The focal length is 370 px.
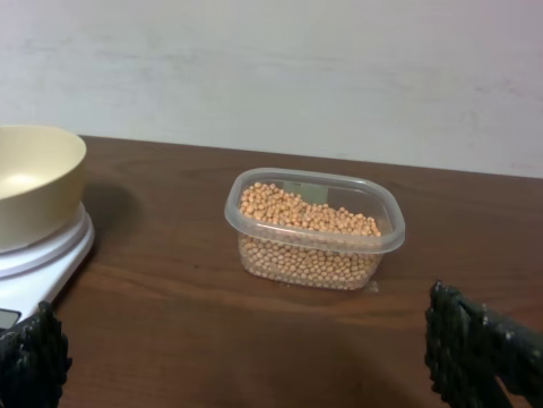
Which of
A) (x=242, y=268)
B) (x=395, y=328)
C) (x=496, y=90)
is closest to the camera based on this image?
(x=395, y=328)

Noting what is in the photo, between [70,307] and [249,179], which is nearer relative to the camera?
[70,307]

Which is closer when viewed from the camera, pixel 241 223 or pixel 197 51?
pixel 241 223

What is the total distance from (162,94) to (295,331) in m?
0.432

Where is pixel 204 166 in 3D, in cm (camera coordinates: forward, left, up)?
(55.4, 10.3, 5.8)

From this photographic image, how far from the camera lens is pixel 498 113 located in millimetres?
573

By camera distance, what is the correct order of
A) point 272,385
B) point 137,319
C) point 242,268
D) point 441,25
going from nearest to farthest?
point 272,385
point 137,319
point 242,268
point 441,25

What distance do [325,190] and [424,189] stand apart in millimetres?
224

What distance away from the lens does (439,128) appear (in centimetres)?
58.6

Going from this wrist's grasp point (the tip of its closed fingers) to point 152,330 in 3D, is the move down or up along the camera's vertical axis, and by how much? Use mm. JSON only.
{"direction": "down", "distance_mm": 68}

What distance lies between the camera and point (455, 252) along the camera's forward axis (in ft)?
1.401

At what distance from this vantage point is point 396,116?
1.900ft

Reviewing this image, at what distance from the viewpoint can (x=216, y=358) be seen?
275mm

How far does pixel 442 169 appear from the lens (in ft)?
2.023

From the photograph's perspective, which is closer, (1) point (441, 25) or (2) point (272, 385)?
(2) point (272, 385)

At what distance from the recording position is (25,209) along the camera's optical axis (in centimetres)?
26.6

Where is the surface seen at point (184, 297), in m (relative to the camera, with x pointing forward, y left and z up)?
(0.324, 0.078, -0.084)

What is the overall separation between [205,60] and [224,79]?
0.040 metres

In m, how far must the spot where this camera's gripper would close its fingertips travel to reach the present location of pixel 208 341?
0.211

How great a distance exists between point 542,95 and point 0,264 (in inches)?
27.48

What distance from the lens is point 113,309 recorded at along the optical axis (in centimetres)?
30.2

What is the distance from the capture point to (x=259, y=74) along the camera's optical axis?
553mm

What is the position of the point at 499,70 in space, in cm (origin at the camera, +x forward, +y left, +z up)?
(54.4, -31.7, 18.6)

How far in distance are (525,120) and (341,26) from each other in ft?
1.012

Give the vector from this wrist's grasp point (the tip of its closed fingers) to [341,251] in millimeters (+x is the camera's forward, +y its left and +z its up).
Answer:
(206, -65, -3)

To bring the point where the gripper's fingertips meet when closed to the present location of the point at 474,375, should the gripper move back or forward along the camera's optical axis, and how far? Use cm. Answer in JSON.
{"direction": "back", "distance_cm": 1.8}

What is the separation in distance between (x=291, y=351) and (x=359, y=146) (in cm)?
39.8
